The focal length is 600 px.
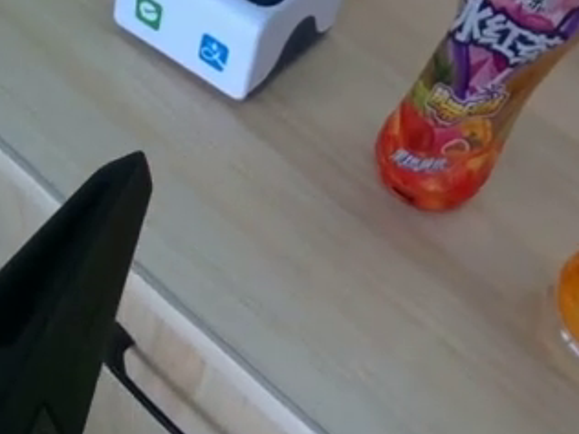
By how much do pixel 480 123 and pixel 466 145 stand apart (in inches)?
0.59

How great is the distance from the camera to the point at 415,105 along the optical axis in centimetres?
30.3

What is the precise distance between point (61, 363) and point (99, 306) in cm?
1.6

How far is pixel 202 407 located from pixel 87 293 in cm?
23.6

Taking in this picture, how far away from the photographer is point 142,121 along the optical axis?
1.115ft

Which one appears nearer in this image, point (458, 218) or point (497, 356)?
point (497, 356)

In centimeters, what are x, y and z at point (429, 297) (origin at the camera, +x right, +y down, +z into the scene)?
(7.4, 4.2, 30.8)

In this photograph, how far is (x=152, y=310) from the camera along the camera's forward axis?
0.936 feet

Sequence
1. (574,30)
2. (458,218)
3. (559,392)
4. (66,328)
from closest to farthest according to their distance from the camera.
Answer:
(66,328) → (574,30) → (559,392) → (458,218)

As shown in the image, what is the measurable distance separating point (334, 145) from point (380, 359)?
133 millimetres

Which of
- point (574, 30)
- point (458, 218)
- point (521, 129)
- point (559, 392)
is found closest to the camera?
point (574, 30)

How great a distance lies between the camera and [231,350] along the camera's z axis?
27.6 cm

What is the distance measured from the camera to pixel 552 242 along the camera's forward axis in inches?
13.59

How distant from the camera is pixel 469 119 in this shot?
28.2 centimetres

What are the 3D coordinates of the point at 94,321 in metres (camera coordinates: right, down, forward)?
(-0.030, 0.016, 0.097)

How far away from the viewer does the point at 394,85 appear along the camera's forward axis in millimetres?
400

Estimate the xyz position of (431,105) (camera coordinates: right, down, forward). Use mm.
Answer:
(71, -56, 291)

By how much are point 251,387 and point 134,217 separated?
0.171 metres

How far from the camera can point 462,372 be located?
28.8cm

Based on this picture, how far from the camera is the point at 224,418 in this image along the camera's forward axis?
0.990 feet

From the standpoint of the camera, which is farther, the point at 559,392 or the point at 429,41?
the point at 429,41

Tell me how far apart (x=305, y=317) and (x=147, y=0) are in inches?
7.89
